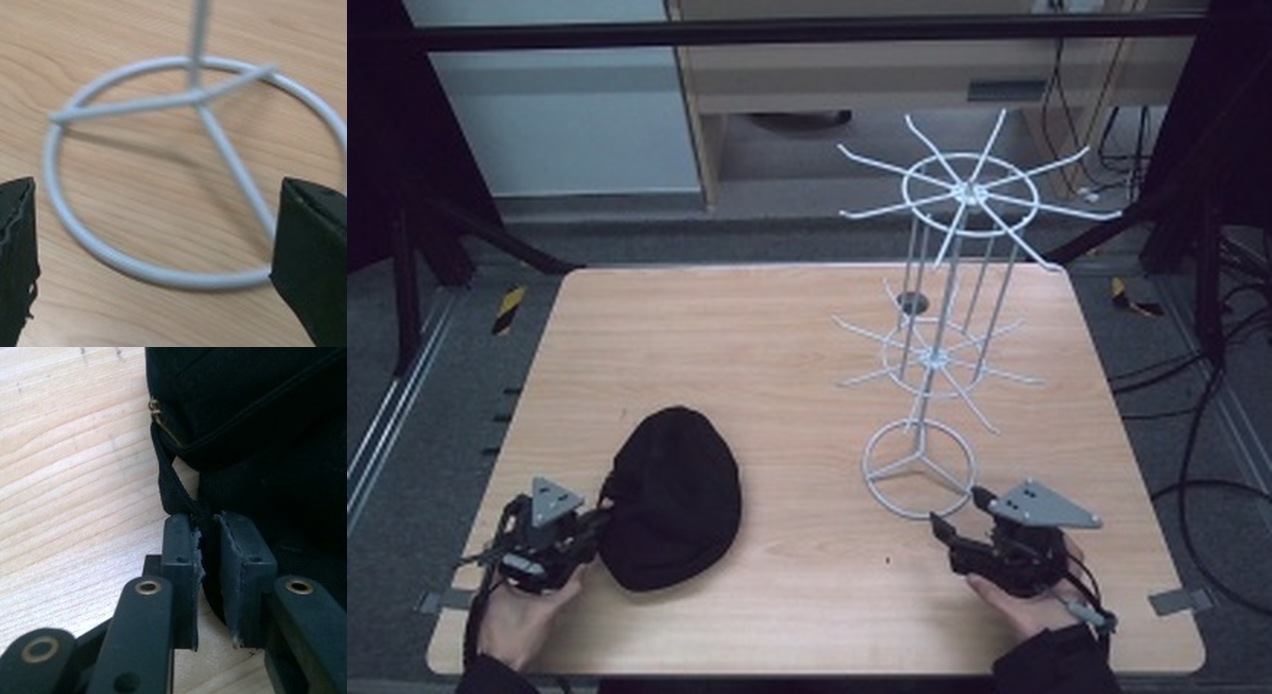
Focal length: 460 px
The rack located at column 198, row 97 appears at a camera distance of 190 mm.
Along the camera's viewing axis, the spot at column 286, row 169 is 204 mm out.
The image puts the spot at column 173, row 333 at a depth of 153 mm.
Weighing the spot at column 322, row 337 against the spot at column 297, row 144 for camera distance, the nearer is the spot at column 322, row 337.
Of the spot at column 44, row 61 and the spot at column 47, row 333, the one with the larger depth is the spot at column 44, row 61.
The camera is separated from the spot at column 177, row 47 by 265 mm.
